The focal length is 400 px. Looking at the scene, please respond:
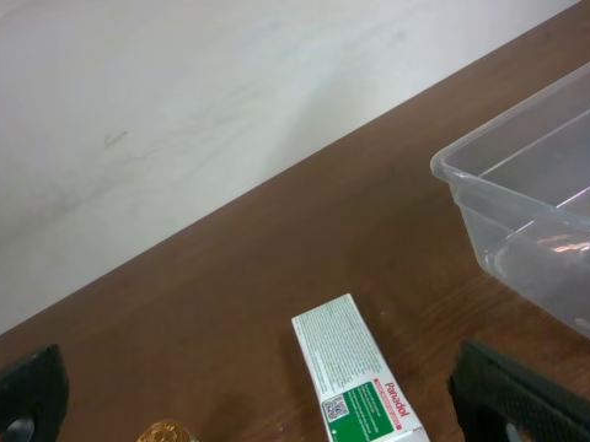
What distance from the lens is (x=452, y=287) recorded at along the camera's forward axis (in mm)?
318

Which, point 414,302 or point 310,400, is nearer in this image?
point 310,400

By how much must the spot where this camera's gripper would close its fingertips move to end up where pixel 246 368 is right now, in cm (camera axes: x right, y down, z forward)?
(-3.3, 9.2, 24.1)

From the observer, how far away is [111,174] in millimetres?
562

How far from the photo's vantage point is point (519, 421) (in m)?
0.075

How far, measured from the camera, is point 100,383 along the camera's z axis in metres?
0.400

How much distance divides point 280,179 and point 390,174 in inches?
7.35

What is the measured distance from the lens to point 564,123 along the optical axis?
0.309 m

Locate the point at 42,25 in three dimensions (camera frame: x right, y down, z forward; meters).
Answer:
(-0.313, -0.244, 0.468)

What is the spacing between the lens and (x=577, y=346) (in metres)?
0.246

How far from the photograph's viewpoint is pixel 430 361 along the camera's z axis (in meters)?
0.275

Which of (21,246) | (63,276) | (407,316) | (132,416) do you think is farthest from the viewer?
(63,276)

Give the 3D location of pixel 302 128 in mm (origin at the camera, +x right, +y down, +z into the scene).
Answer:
(11, -145, 628)

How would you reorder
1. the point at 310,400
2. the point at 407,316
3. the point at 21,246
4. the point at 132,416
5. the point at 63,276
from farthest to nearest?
the point at 63,276 → the point at 21,246 → the point at 132,416 → the point at 407,316 → the point at 310,400

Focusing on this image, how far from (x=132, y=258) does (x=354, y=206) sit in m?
0.371

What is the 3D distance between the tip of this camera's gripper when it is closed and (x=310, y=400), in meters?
0.215

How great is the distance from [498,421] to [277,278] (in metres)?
0.343

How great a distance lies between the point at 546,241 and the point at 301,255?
24.9 centimetres

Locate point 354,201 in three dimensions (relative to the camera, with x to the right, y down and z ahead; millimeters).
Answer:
(70, -23, 482)

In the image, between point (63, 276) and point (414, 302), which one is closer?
point (414, 302)

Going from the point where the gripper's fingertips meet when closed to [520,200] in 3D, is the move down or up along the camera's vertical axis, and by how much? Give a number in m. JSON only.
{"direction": "up", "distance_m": 0.045}

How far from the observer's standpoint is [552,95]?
0.973 ft

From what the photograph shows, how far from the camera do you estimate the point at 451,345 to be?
27.9cm

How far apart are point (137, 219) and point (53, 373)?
0.549 metres

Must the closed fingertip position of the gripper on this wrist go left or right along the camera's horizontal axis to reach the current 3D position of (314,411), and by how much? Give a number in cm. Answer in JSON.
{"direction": "right", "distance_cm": 2.1}

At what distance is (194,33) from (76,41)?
151 mm

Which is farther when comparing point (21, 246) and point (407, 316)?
point (21, 246)
